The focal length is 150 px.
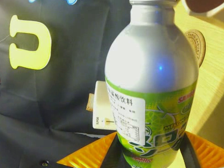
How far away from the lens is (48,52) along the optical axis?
0.73 meters

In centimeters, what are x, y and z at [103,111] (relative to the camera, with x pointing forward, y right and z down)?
(45.1, -2.8, 9.3)

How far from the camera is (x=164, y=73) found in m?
0.07

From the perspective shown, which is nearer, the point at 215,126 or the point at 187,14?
the point at 215,126

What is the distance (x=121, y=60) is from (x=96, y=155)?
0.09 m

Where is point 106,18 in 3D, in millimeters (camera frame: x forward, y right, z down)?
(646, -38, -344)

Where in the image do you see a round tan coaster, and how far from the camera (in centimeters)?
(198,44), 22.8 centimeters

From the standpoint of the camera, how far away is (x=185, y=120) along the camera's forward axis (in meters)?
0.10

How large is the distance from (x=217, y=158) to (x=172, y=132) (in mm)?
43

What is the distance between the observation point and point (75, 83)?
31.77 inches

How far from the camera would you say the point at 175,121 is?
0.09m

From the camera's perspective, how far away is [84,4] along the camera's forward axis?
24.22 inches

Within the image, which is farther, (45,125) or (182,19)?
(45,125)

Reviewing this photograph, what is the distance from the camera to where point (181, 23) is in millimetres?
291

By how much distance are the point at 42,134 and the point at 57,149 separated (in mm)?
156

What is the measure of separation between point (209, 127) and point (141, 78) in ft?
0.64

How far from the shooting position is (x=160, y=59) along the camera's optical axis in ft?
0.24

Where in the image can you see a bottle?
(151, 78)

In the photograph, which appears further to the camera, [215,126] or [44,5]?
[44,5]
